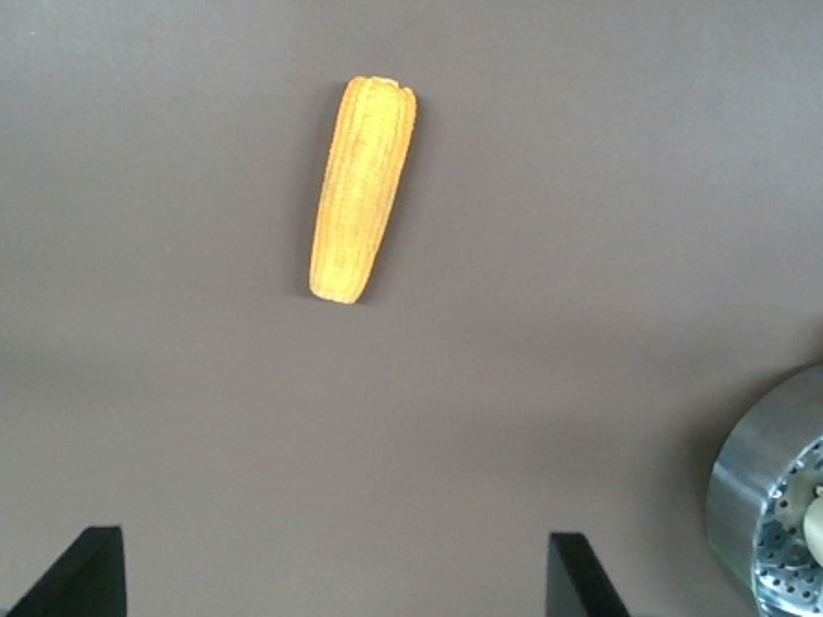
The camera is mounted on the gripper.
> Are my finger tips less than 200mm off from the corn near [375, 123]?
no
